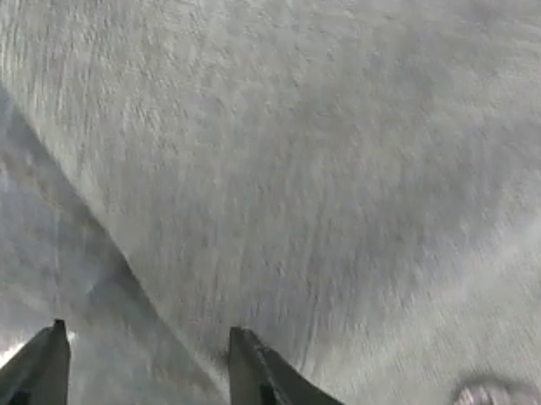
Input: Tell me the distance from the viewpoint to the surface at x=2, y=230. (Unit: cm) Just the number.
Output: 15.0
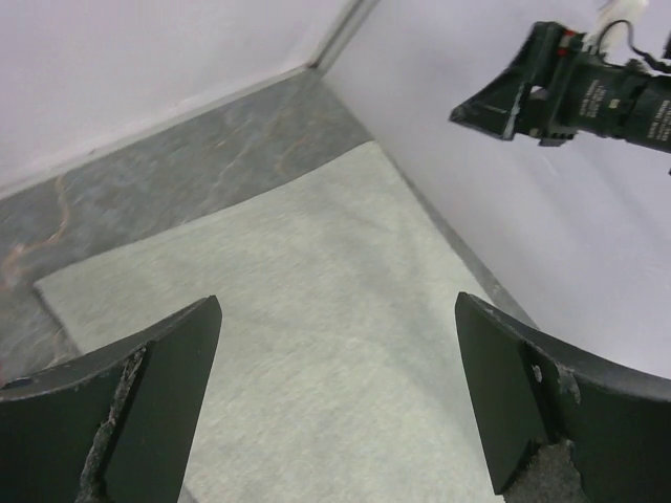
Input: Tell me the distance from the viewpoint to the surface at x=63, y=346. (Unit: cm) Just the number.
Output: 31.6
